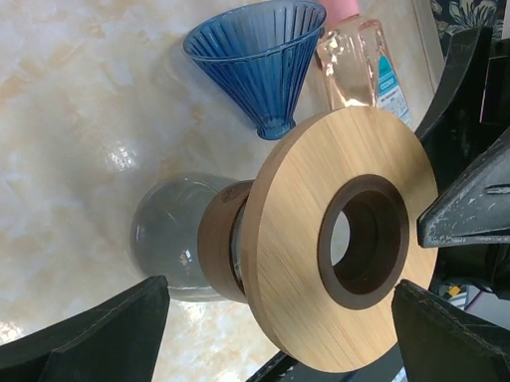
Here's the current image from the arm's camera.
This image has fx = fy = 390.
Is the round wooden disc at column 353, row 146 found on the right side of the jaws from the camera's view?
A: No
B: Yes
B: Yes
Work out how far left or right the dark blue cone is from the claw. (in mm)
Left by 9 mm.
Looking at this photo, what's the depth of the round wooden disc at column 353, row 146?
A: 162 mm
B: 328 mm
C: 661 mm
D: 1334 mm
A: 162 mm
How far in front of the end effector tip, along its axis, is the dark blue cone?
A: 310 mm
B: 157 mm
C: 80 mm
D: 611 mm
B: 157 mm
